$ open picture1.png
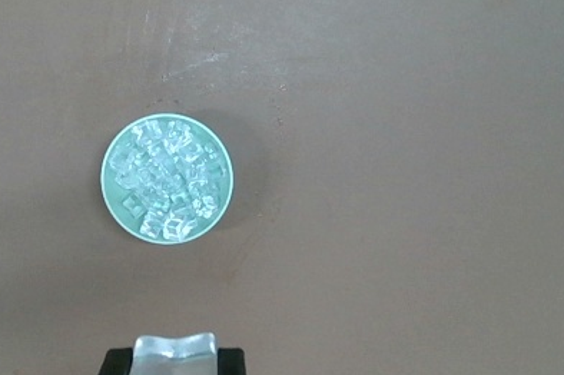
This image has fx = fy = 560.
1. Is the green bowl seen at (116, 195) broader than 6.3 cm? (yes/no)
Yes
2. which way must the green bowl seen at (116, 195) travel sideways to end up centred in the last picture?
Right
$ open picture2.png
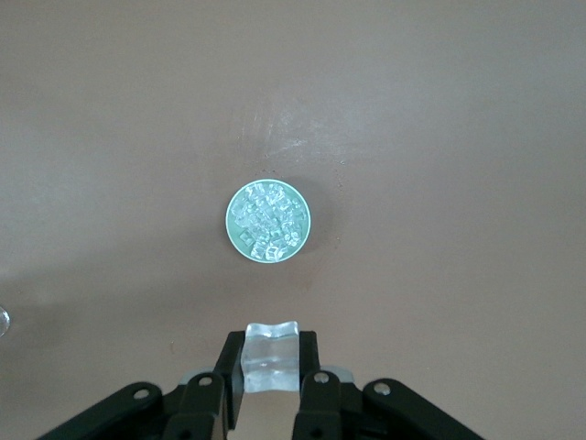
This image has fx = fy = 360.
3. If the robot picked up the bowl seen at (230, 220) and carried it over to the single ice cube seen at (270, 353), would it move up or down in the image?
Down
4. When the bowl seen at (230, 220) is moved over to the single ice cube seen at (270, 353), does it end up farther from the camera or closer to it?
Closer
